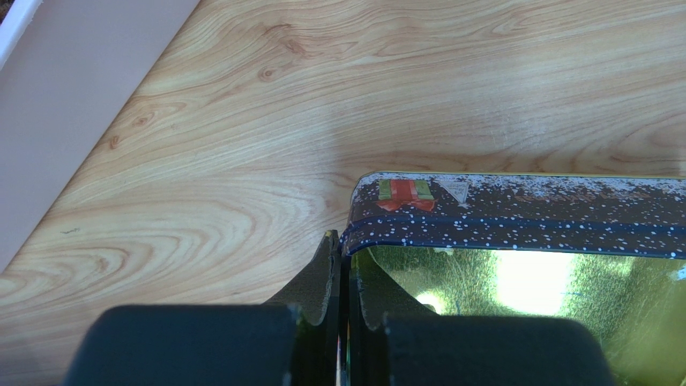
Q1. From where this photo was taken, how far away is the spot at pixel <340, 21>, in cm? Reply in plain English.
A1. The camera is separated from the spot at pixel <340, 21> by 16.5 centimetres.

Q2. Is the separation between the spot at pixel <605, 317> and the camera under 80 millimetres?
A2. no

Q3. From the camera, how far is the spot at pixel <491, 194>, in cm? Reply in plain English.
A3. The z-distance from the camera to the spot at pixel <491, 194> is 12.1 centimetres.

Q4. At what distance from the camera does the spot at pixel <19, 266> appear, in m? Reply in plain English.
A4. Relative to the camera, the spot at pixel <19, 266> sits at a depth of 0.220 metres.

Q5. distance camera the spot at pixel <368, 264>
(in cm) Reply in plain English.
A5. Seen from the camera, the spot at pixel <368, 264> lies at a depth of 10.3 centimetres.

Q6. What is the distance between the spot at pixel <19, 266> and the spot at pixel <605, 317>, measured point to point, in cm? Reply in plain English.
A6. The direct distance between the spot at pixel <19, 266> and the spot at pixel <605, 317> works out to 35.0 centimetres.

